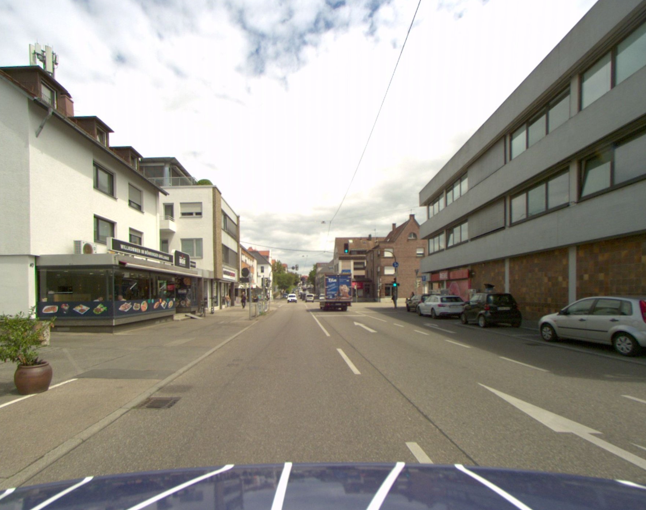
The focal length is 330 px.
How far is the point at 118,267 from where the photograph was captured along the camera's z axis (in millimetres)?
12200

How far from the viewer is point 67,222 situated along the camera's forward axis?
13.5 meters

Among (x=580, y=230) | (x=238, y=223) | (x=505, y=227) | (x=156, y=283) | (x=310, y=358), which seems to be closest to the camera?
(x=310, y=358)

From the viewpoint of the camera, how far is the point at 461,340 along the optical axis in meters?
12.2

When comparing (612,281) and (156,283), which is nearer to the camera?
(612,281)

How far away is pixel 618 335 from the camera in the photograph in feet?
28.5

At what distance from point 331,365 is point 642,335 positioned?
708cm

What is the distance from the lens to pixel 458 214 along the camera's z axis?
89.7 feet

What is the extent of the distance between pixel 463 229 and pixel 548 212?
34.2ft

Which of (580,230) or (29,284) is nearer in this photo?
(29,284)

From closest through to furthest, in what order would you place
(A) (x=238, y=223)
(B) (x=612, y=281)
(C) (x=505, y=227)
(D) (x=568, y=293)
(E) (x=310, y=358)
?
1. (E) (x=310, y=358)
2. (B) (x=612, y=281)
3. (D) (x=568, y=293)
4. (C) (x=505, y=227)
5. (A) (x=238, y=223)

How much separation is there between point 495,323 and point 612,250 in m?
4.71

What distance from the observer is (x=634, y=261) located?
41.7ft

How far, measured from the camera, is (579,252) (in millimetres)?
15321

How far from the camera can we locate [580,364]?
8.35 metres

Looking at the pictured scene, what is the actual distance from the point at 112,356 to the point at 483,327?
14404mm

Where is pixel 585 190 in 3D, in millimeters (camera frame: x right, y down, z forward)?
(10877, -2567, 15714)

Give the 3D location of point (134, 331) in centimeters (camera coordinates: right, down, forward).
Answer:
(-827, 330, 1337)

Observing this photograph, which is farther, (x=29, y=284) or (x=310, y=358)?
(x=29, y=284)

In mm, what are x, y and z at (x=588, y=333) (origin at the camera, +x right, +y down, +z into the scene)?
(7050, 2177, 9548)

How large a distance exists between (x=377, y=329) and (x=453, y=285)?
16.5 meters

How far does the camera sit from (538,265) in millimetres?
18006

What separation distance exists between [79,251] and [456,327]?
1774cm
